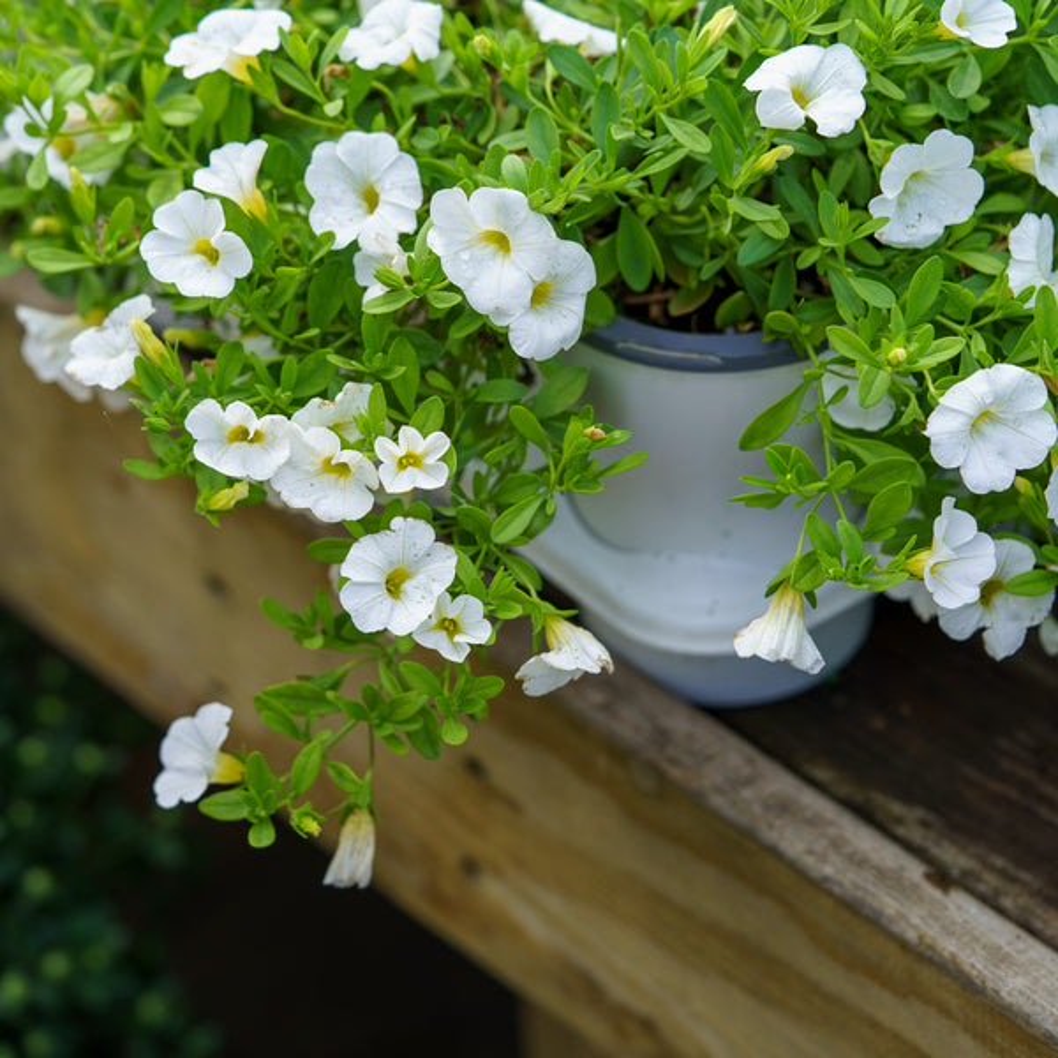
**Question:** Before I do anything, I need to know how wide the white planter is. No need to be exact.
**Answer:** About 11 cm

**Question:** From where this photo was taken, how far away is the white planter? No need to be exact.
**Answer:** About 58 cm

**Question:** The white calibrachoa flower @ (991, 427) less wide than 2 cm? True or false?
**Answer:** False

